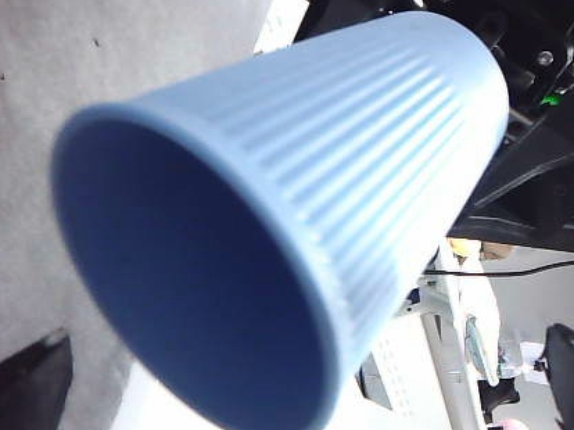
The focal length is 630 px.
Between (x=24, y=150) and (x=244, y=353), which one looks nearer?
(x=244, y=353)

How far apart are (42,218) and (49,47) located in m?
0.082

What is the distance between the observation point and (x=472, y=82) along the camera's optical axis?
0.140 metres

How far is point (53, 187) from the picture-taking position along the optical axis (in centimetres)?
10.1

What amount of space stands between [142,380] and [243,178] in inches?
11.20

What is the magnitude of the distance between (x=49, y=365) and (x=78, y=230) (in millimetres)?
26

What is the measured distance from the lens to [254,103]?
0.089 meters

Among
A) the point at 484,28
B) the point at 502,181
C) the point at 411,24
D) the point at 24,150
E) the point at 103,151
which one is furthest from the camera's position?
the point at 24,150

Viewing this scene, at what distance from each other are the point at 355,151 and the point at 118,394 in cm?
25.9

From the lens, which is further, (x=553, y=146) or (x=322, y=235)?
(x=553, y=146)

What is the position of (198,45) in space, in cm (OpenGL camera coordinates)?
(-6.4, 12.5, -46.1)

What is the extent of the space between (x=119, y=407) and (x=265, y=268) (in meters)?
0.226

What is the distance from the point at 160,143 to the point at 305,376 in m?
0.044

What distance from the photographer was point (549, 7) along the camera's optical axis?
226 mm

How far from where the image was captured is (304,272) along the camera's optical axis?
7.7cm

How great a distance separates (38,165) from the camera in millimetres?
279

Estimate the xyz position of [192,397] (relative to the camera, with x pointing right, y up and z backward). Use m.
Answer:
(-0.016, -0.031, -0.109)

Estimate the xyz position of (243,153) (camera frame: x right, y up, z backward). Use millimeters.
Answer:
(-5, 8, -79)

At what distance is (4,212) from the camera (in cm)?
25.7

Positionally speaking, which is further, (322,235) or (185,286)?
(185,286)

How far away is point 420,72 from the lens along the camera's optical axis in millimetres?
123

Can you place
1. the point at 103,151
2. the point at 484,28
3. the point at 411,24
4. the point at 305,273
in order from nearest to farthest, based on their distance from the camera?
the point at 305,273 → the point at 103,151 → the point at 411,24 → the point at 484,28

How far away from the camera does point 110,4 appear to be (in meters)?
0.351
